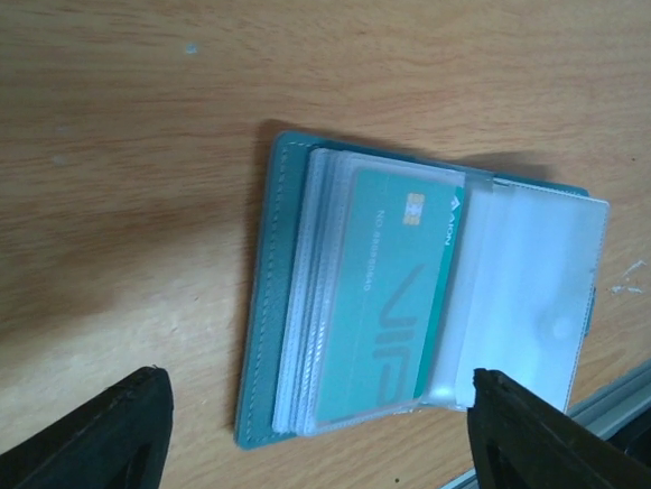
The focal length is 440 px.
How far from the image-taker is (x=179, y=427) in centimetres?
13.8

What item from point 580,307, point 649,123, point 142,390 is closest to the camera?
point 142,390

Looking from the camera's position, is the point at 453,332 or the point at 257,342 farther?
the point at 453,332

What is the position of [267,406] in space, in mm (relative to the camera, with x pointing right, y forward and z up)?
(-19, 145, -54)

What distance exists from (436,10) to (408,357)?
0.127 m

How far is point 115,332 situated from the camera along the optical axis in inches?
4.75

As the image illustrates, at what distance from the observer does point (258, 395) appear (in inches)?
5.61

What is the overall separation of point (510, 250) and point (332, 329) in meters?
0.090

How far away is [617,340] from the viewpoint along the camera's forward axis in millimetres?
302

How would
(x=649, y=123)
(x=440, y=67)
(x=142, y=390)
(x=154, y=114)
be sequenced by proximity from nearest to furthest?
1. (x=142, y=390)
2. (x=154, y=114)
3. (x=440, y=67)
4. (x=649, y=123)

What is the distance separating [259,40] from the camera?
0.406 ft

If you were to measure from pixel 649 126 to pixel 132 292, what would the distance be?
292 mm

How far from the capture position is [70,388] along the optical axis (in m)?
0.117

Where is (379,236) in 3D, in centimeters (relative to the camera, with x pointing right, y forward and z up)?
(1.8, 14.6, 0.3)

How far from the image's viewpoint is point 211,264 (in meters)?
0.131

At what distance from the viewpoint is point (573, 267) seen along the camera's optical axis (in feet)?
0.605

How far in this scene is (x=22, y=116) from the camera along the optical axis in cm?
9.8

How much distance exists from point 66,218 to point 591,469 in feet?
0.383

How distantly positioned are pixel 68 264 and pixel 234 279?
46mm

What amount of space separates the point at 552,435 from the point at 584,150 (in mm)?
205

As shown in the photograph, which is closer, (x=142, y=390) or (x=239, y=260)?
(x=142, y=390)

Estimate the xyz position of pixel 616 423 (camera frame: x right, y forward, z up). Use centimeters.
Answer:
(21.3, 32.4, -13.1)

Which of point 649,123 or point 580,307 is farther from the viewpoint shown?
point 649,123
